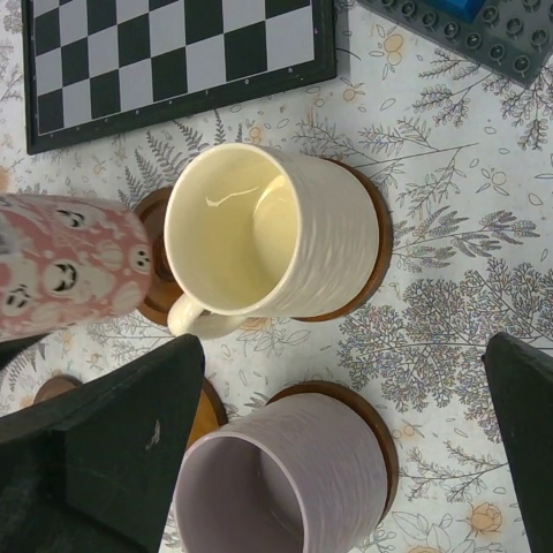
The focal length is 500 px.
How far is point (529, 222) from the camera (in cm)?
28.4
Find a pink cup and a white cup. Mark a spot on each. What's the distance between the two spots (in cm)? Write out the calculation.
Pink cup: pixel (17, 265), depth ≈ 25.5 cm
White cup: pixel (272, 227), depth ≈ 33.1 cm
Difference in the image plane ≈ 12.4 cm
Depth difference = 33.1 - 25.5 = 7.6 cm
Distance = sqrt(difference in the image plane^2 + depth difference^2) = sqrt(12.4^2 + 7.6^2) = 14.5 cm
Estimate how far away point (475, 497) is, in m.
0.30
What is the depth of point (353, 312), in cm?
33.3
